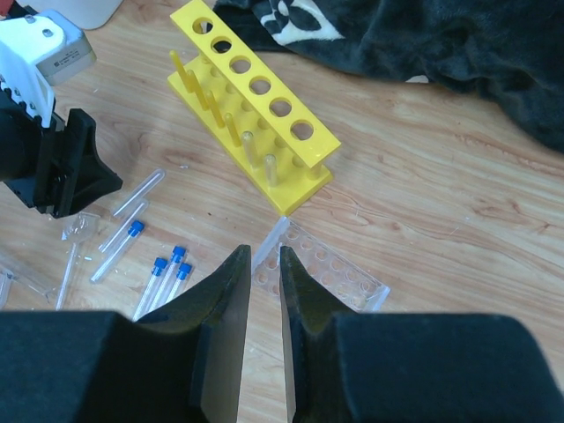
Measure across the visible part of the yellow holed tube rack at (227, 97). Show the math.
Actual size ≈ 24.1 cm
Opposite edges: (172, 19), (318, 188)
Size in the image = sqrt((318 - 172)^2 + (188 - 19)^2) = 223 px
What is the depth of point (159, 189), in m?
0.410
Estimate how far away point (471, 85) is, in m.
0.381
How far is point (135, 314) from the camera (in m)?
0.375
